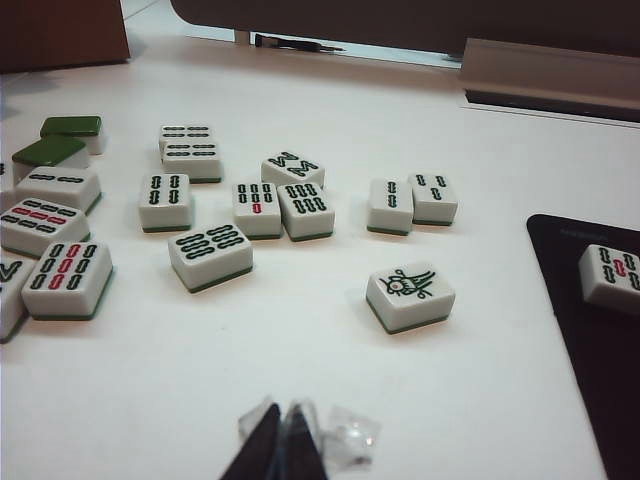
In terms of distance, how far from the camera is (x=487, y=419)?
227mm

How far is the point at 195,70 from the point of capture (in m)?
0.58

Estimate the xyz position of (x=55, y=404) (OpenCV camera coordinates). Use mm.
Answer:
(-127, 76, 212)

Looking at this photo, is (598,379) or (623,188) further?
(623,188)

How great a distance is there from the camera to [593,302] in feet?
0.95

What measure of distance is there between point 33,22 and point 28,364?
0.44m

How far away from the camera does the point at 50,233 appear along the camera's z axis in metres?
0.27

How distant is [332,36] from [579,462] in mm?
612

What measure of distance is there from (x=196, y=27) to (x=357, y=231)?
1.857 feet

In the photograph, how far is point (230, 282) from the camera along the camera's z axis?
286mm

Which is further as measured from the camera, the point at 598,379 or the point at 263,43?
the point at 263,43

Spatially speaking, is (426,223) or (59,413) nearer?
(59,413)

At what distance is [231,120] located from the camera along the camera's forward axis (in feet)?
1.56

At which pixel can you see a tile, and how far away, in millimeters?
[612,277], 285 millimeters

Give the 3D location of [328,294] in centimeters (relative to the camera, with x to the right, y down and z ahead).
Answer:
(0.0, 3.4, 28.5)

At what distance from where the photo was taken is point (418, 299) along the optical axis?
259 mm

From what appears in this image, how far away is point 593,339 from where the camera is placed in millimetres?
272

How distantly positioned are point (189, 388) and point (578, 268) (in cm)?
27.1
